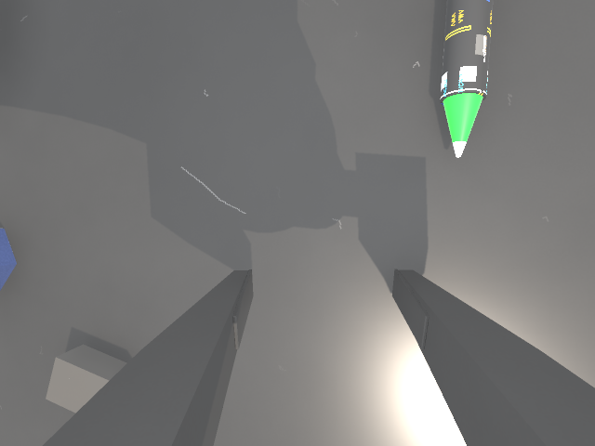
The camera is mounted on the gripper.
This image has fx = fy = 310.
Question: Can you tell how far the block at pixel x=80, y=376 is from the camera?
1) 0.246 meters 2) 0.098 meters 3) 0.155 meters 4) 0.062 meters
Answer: 3)

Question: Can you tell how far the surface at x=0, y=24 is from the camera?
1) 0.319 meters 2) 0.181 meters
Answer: 2)

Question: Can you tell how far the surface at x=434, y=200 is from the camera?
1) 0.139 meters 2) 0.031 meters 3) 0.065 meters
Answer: 1)

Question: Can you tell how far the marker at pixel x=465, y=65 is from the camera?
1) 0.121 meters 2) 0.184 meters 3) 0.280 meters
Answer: 1)

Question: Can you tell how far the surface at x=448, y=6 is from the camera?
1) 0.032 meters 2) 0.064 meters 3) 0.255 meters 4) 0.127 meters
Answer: 4)

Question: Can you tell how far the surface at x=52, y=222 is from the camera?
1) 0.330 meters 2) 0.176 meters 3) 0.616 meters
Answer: 2)

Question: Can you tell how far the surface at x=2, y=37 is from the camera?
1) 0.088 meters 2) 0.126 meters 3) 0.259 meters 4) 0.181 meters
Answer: 4)

